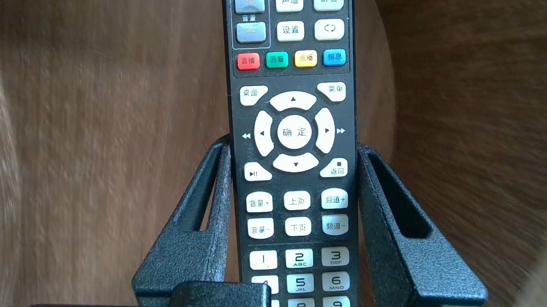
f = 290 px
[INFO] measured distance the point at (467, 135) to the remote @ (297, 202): 9.4 cm.
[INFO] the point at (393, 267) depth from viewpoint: 7.3 cm.
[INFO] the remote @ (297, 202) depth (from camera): 10.6 cm.
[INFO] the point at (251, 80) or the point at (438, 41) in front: The point at (251, 80).
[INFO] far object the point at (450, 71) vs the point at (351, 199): The point at (450, 71).
